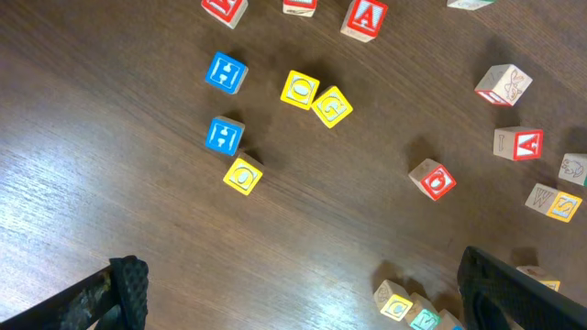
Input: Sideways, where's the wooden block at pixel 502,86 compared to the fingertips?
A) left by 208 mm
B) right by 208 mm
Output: B)
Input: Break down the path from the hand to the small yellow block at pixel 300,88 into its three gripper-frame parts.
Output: Right by 6 mm, then up by 13 mm, then forward by 220 mm.
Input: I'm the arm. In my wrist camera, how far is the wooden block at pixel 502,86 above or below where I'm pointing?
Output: Up by 14 mm.
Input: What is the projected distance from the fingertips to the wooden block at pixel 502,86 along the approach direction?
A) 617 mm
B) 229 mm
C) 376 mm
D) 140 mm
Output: B)
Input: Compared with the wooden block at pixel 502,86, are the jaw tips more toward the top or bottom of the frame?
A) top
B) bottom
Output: B)
